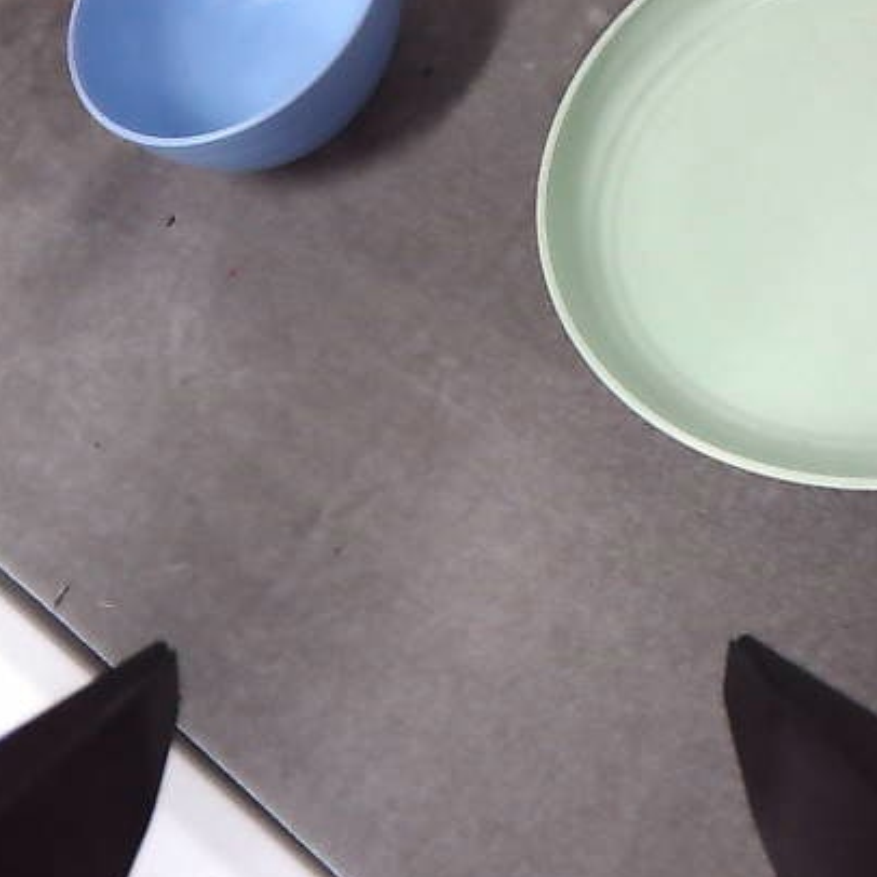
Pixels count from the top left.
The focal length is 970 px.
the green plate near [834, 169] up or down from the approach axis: up
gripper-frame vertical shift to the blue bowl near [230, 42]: up by 3.1 in
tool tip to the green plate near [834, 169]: 10.0 in
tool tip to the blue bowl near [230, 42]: 14.4 in
